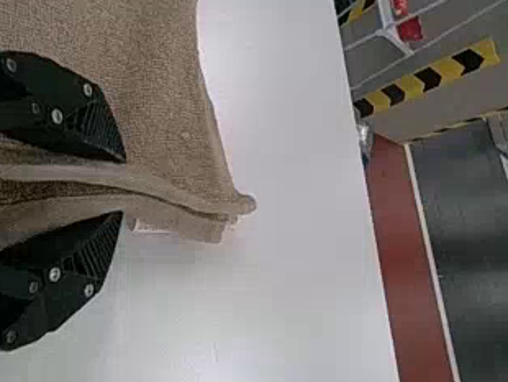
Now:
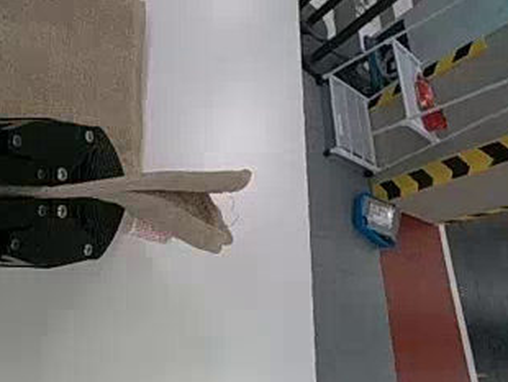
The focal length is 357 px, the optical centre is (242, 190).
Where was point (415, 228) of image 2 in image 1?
[384, 148]
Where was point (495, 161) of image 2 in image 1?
[466, 70]
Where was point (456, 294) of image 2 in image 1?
[420, 208]
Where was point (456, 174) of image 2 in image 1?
[427, 87]
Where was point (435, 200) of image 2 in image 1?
[404, 117]
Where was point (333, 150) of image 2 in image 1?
hidden
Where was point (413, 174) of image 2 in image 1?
[386, 90]
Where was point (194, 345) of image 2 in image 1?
[264, 182]
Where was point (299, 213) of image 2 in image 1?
[337, 65]
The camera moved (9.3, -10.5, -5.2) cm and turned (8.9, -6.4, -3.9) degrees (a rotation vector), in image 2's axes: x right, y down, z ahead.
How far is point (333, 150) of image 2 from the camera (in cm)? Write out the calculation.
Same point in image 1: hidden, so can't triangulate
Depth ≈ 200.0 cm
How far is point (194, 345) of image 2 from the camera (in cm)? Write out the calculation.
Same point in image 1: (264, 182)
Lens distortion: small
Without the rotation = (264, 182) rotated by (-8.9, 6.4, 3.9) degrees = (304, 241)
Disparity in x = 304 − 194 = 110 px
Pixels from centre = 304 − 242 = 62 px
Depth = (focal length × move right − pixels from centre × move ahead) / disparity = (357 × 9.3 − 62 × (-5.2)) / 110 = (3320.1 − (-322.4)) / 110 = 3642.5 / 110 = 33.1 cm
